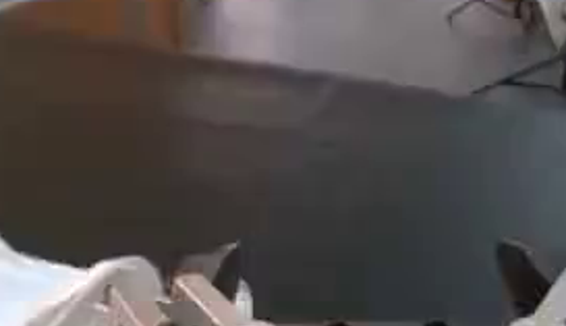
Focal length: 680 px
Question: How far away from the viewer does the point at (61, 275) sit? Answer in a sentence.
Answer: Its depth is about 333 mm.

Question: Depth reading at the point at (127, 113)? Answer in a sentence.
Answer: I'd say 504 mm.

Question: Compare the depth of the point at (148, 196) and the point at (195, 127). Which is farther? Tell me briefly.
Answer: Looks like the point at (195, 127).

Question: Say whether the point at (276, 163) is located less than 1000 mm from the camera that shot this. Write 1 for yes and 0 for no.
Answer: 1

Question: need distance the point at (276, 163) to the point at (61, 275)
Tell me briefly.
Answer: Roughly 156 mm.

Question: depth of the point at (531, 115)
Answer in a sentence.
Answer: It's roughly 503 mm from the lens.

